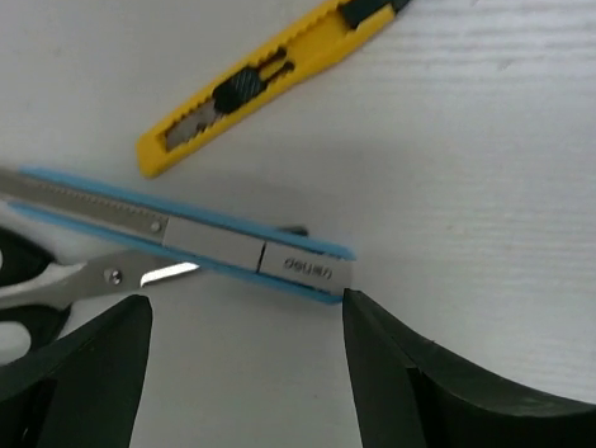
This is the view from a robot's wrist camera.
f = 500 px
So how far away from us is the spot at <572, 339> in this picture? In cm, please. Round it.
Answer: 16 centimetres
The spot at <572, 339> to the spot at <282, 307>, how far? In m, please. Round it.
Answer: 0.09 metres
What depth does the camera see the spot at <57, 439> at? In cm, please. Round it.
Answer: 8 centimetres
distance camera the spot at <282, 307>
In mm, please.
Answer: 174 millimetres
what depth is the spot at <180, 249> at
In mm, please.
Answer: 163 millimetres
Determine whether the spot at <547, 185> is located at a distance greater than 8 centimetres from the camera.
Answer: Yes
